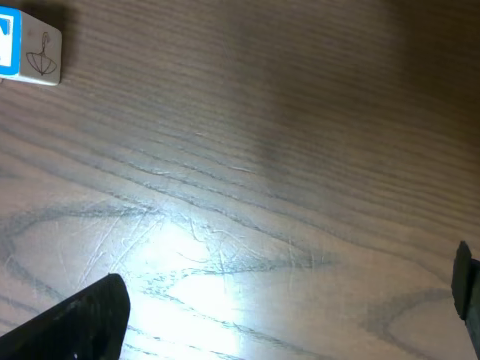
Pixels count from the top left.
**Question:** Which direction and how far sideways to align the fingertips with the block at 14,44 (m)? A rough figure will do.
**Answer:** 0.12 to the left

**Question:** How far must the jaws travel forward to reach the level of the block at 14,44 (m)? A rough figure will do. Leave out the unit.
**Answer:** 0.09

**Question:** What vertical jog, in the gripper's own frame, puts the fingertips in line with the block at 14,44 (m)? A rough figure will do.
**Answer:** 0.07 up

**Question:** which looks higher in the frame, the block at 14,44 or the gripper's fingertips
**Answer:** the block at 14,44

